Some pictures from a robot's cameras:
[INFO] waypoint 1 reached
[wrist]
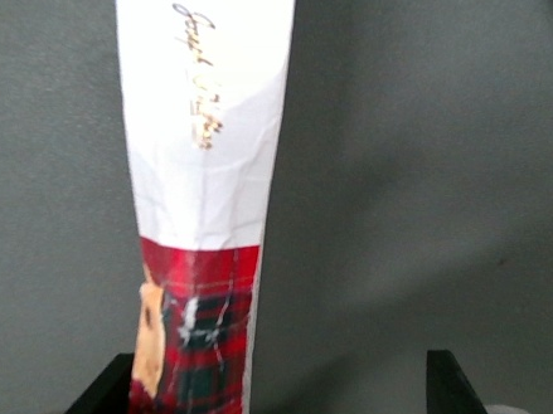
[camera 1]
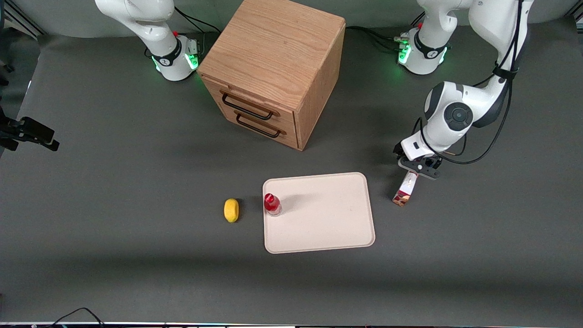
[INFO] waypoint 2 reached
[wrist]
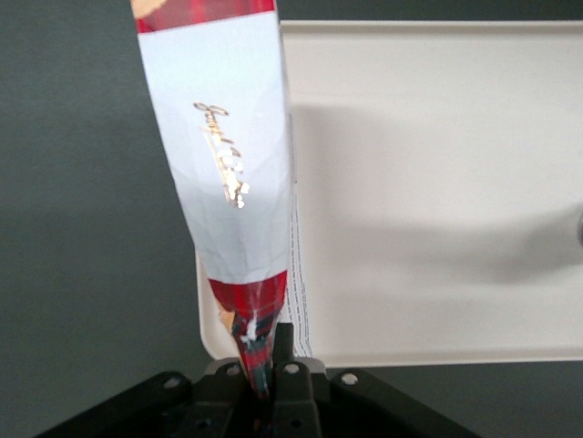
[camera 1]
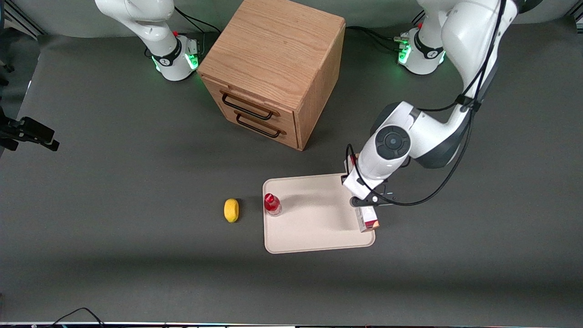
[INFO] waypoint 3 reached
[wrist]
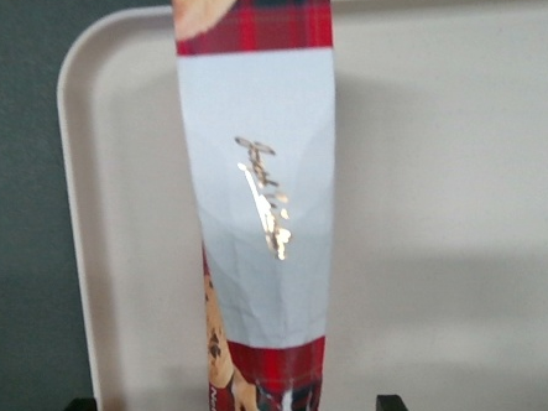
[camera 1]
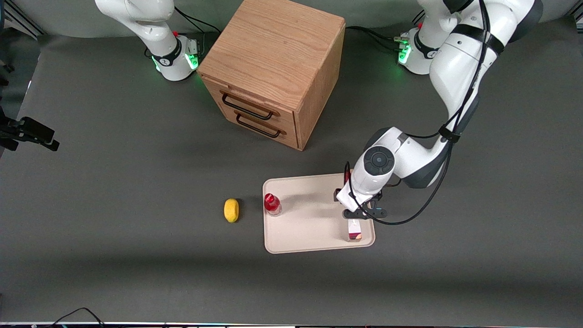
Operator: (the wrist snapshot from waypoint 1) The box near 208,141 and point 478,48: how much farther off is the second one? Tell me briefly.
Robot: Close to 7.5 centimeters.
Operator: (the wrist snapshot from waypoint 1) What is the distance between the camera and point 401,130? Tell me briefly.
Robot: That's 18.6 centimeters.
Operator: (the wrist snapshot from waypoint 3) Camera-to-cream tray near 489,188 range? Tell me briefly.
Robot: The camera is 20.8 centimeters from the cream tray near 489,188.
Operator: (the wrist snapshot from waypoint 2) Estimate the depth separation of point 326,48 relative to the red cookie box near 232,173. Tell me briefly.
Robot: Just about 16.6 centimeters.
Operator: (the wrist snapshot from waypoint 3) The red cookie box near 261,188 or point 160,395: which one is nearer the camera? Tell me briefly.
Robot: That's the red cookie box near 261,188.
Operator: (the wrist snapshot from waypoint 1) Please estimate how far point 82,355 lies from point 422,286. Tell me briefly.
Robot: Roughly 14.5 centimeters.
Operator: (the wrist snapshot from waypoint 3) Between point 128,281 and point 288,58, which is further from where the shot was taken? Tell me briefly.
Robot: Point 128,281, I'd say.
